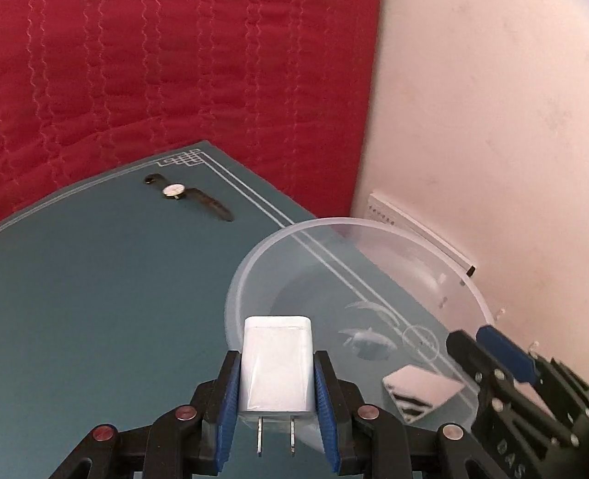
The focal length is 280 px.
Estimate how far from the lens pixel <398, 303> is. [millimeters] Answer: 247
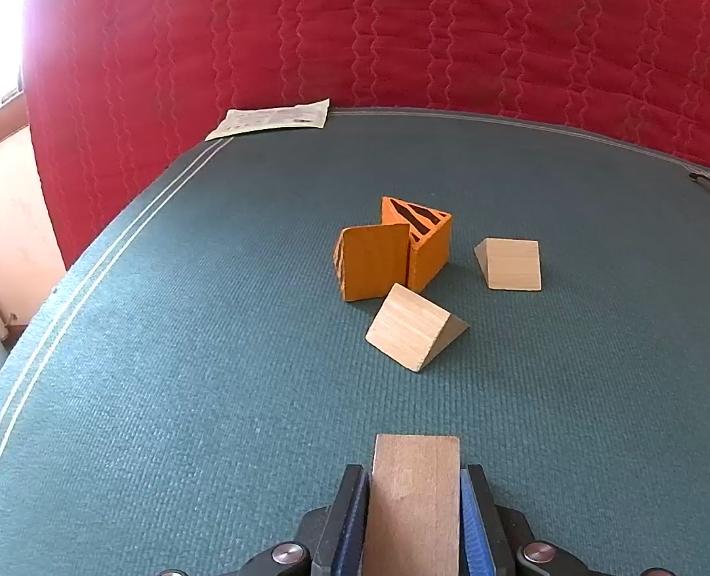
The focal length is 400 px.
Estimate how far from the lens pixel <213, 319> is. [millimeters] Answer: 193
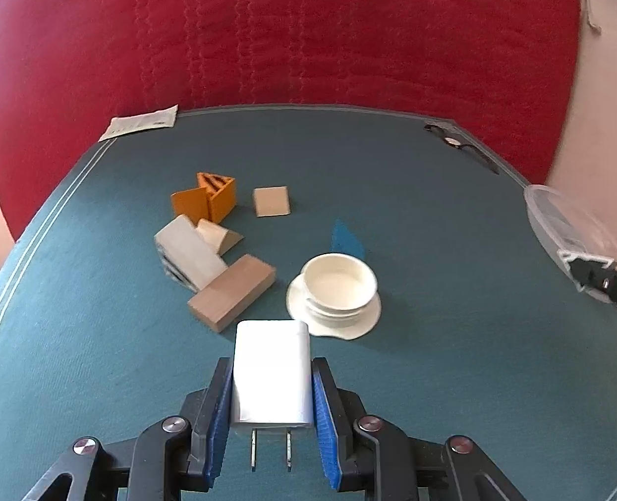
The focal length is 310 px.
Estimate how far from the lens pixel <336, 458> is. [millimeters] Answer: 64
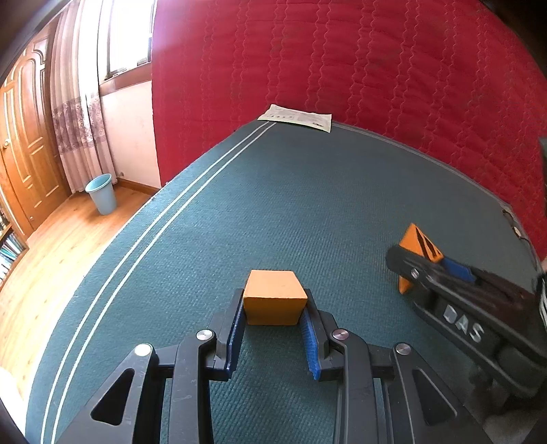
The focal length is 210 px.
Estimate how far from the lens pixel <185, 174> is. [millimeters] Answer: 228
